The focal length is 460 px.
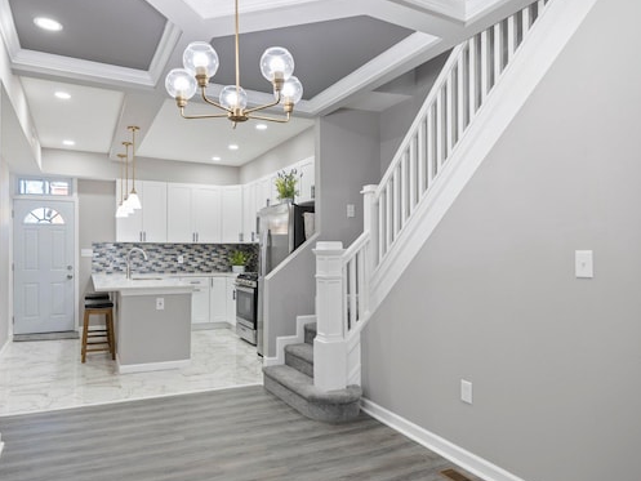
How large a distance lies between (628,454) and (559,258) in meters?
0.89

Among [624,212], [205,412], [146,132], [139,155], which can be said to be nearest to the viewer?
[624,212]

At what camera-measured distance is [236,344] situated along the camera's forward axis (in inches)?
250

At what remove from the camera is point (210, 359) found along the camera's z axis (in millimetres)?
5467

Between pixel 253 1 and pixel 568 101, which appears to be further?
pixel 253 1

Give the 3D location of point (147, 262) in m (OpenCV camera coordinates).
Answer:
(-2.88, 0.37, 7.66)

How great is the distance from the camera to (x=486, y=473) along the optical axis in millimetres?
2615

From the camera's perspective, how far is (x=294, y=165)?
232 inches

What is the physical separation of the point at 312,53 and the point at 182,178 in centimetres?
475

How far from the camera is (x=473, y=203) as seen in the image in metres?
2.83

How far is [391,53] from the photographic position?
355cm

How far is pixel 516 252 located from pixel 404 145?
1.26m

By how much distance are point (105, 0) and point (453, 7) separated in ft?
6.88

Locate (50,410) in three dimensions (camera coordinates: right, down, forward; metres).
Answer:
(-2.17, 1.37, 3.66)

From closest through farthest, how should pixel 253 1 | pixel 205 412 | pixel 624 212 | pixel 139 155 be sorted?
pixel 624 212
pixel 253 1
pixel 205 412
pixel 139 155

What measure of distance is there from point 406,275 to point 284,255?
2324 mm

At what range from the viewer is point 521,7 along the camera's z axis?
2680 millimetres

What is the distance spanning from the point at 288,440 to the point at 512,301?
1.72 meters

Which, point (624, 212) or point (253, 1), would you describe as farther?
point (253, 1)

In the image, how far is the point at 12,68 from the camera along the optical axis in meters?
3.47

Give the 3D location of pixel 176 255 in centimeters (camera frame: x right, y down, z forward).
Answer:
(-247, 27, 785)

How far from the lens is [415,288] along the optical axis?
3.26m

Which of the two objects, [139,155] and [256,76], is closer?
[256,76]
